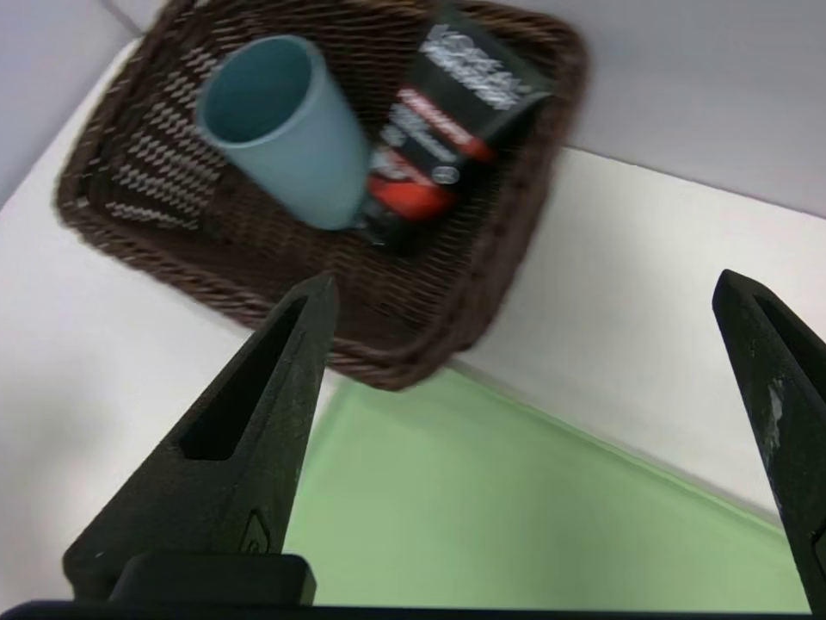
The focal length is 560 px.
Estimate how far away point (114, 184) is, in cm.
36.2
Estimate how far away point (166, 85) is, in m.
0.380
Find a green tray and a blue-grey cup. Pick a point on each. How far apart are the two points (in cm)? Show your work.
Green tray: at (523, 517), depth ≈ 29.3 cm
Blue-grey cup: at (286, 129), depth ≈ 28.6 cm
Gap across the image ≈ 23.6 cm
Depth gap = 29.3 - 28.6 = 0.7 cm
Distance = √(gap across the image² + depth gap²) = √(23.6² + 0.7²) = 23.6 cm
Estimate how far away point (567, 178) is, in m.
0.369
